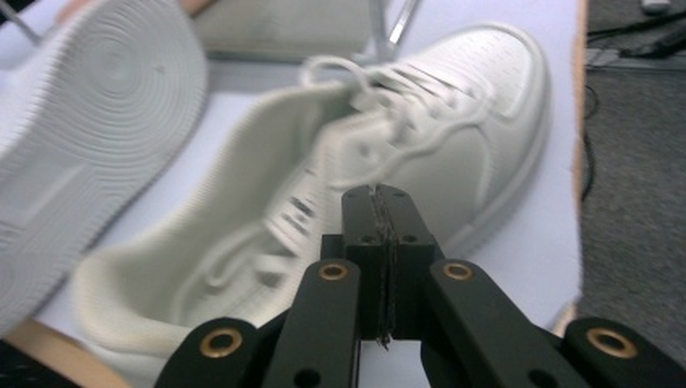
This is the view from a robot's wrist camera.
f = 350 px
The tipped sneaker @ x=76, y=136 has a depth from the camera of 22.5 cm.
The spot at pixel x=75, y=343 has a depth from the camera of 23.0 cm.
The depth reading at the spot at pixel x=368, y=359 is 18.0 cm.
